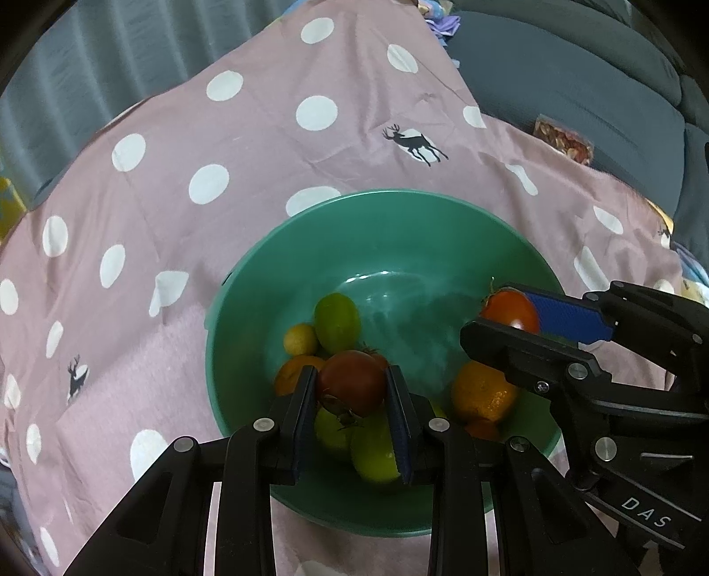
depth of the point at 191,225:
31.6 cm
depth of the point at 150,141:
29.9 cm
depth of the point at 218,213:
32.2 cm
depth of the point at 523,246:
14.5 cm
